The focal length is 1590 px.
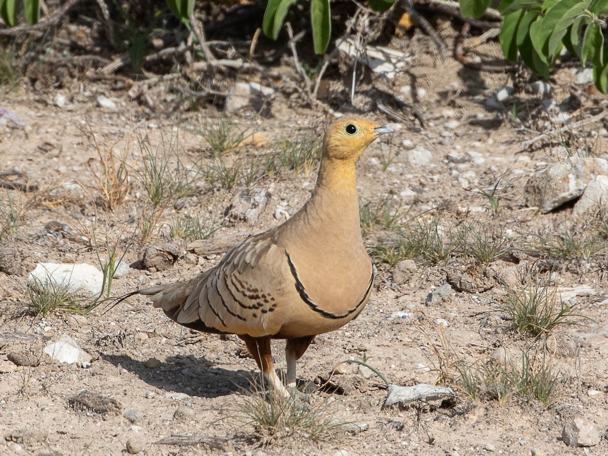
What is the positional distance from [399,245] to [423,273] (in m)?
0.39

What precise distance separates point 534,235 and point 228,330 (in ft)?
13.3

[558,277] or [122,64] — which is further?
[122,64]

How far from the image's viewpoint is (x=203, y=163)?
1379cm

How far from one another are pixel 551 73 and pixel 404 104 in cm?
147

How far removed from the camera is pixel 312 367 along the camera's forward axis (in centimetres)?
898

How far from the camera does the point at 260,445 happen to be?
22.9 ft

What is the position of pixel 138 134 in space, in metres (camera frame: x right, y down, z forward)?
(-1.46, -0.83, 14.00)

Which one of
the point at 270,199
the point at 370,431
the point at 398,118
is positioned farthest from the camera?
the point at 398,118

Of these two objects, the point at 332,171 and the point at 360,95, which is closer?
the point at 332,171

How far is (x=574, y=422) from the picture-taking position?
281 inches

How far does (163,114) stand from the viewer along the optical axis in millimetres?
15692

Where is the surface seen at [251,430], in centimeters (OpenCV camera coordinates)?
(-24, 91, 720)

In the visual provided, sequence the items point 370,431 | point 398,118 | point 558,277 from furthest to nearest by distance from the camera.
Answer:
point 398,118 > point 558,277 > point 370,431

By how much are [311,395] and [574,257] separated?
324cm

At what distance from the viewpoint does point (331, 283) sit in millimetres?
7290

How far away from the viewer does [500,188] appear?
12920 mm

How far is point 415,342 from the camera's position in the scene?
939cm

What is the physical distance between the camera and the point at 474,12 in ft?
32.3

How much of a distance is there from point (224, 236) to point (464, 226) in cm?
178

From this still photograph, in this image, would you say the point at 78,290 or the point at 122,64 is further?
the point at 122,64

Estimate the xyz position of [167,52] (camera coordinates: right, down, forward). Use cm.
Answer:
(-139, -179, 1618)

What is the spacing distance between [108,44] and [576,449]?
438 inches
